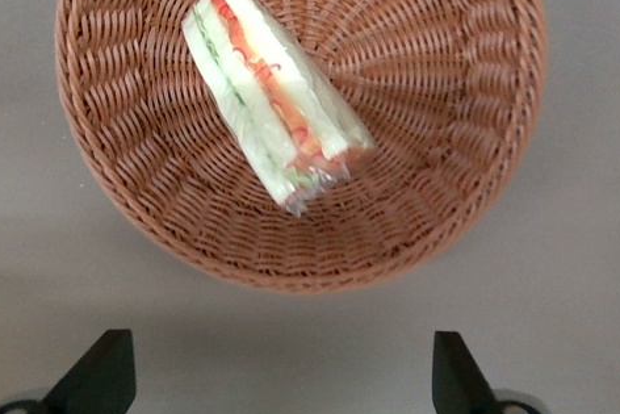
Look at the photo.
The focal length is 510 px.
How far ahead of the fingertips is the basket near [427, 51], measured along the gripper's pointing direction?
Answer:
approximately 7.7 in
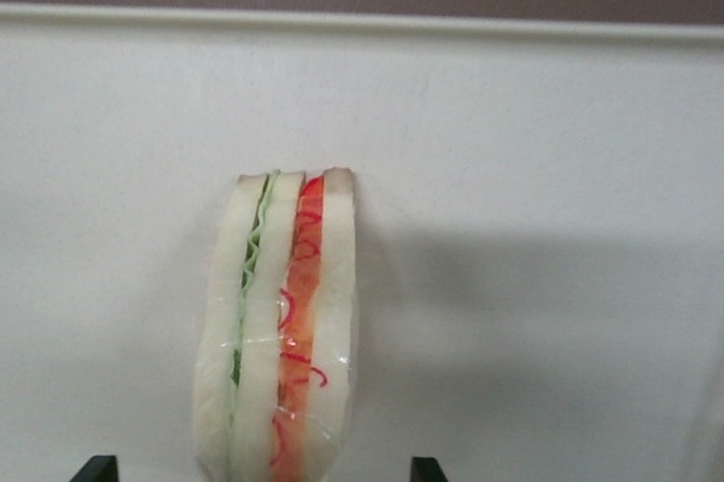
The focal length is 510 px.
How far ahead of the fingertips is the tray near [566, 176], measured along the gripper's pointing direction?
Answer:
approximately 1.9 in
